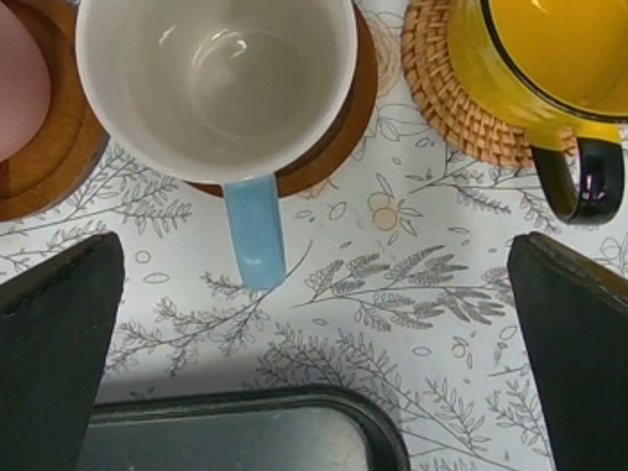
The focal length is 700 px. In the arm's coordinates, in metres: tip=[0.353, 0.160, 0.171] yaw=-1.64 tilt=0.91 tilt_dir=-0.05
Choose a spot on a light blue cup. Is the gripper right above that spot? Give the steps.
Light blue cup: at (215, 40)
Where the gripper would land: (328, 218)
Gap right in the image ≈ -0.048 m
Gap up in the image ≈ 0.077 m
Image right, in the arm's axes = (cos(yaw), sin(yaw)) = (cos(-1.64), sin(-1.64)) = (-0.069, -0.998)
Image up, in the arm's axes = (-sin(yaw), cos(yaw)) = (0.998, -0.069)
Move = gap right · image right + gap up · image up = -0.048 · (-0.069, -0.998) + 0.077 · (0.998, -0.069) = (0.080, 0.043) m
Target = tip + move = (0.353, 0.160) + (0.080, 0.043) = (0.433, 0.203) m
Length of the move = √(0.080² + 0.043²) = 0.091 m
Lined up (within 0.02 m)? 0.091 ≥ 0.02, so no
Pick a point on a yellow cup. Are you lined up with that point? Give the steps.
Yellow cup: at (605, 2)
Where the gripper would land: (328, 218)
Gap right in the image ≈ 0.119 m
Gap up in the image ≈ 0.092 m
Image right, in the arm's axes = (cos(yaw), sin(yaw)) = (cos(-1.64), sin(-1.64)) = (-0.069, -0.998)
Image up, in the arm's axes = (-sin(yaw), cos(yaw)) = (0.998, -0.069)
Move = gap right · image right + gap up · image up = 0.119 · (-0.069, -0.998) + 0.092 · (0.998, -0.069) = (0.084, -0.125) m
Target = tip + move = (0.353, 0.160) + (0.084, -0.125) = (0.437, 0.035) m
Length of the move = √(0.084² + (-0.125)²) = 0.151 m
Lined up (within 0.02 m)? 0.151 ≥ 0.02, so no
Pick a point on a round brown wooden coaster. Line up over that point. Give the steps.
Round brown wooden coaster: at (56, 160)
Where the gripper would land: (328, 218)
Gap right in the image ≈ -0.118 m
Gap up in the image ≈ 0.026 m
Image right, in the arm's axes = (cos(yaw), sin(yaw)) = (cos(-1.64), sin(-1.64)) = (-0.069, -0.998)
Image up, in the arm's axes = (-sin(yaw), cos(yaw)) = (0.998, -0.069)
Move = gap right · image right + gap up · image up = -0.118 · (-0.069, -0.998) + 0.026 · (0.998, -0.069) = (0.034, 0.116) m
Target = tip + move = (0.353, 0.160) + (0.034, 0.116) = (0.387, 0.276) m
Length of the move = √(0.034² + 0.116²) = 0.121 m
Lined up already (within 0.02 m)? 0.121 ≥ 0.02, so no
